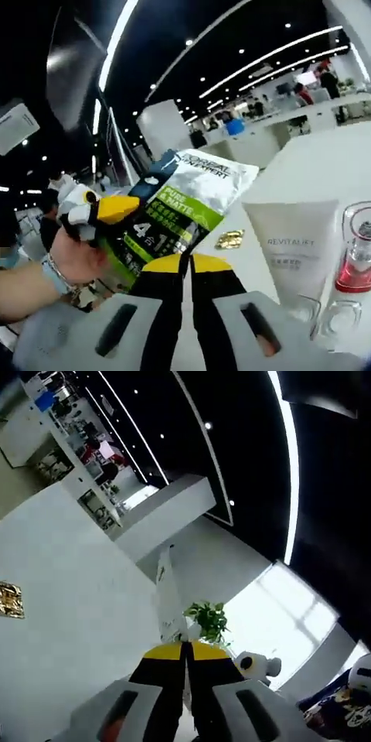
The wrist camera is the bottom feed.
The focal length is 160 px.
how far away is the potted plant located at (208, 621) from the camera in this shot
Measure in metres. approximately 1.21 metres
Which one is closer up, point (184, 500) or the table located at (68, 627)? the table located at (68, 627)
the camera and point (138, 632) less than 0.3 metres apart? nope
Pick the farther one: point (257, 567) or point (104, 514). point (104, 514)
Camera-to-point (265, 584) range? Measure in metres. approximately 2.60 metres
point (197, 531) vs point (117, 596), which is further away point (197, 531)
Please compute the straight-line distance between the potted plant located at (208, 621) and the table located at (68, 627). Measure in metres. approximately 1.11 metres
